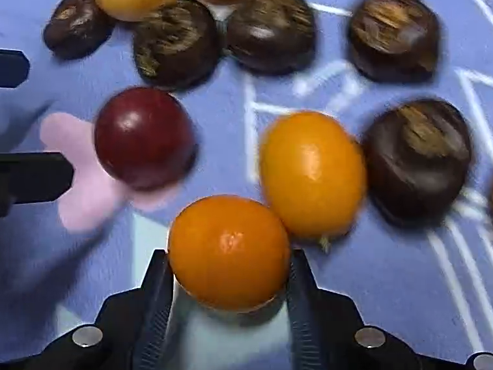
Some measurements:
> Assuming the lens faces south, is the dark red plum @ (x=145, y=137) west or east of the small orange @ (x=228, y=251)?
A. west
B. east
B
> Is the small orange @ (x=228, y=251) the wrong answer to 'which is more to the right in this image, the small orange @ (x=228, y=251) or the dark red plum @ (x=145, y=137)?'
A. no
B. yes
A
